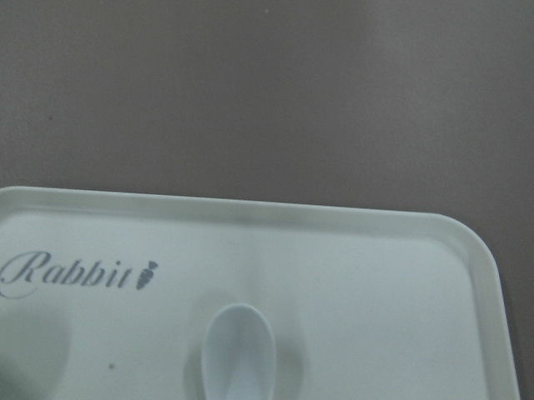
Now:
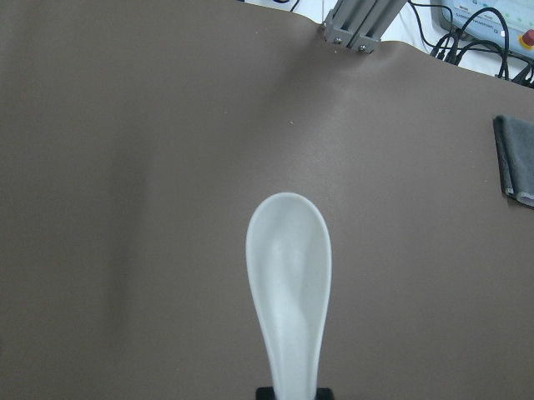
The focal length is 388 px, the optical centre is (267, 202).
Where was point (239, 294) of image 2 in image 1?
out of view
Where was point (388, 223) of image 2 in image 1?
out of view
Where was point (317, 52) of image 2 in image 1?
out of view
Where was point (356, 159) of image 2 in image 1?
out of view
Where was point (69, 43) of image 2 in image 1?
out of view
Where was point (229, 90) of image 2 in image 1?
out of view
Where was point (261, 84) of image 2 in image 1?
out of view
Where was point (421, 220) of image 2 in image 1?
out of view
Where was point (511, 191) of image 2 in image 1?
out of view
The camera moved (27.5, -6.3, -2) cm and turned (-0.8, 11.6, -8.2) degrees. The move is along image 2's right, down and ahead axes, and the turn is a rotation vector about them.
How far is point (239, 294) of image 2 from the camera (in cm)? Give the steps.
Match in image 1: out of view, so can't triangulate
Depth by eye ≈ 33.7 cm
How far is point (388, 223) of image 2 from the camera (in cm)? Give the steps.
Match in image 1: out of view, so can't triangulate
Depth by eye ≈ 40.7 cm
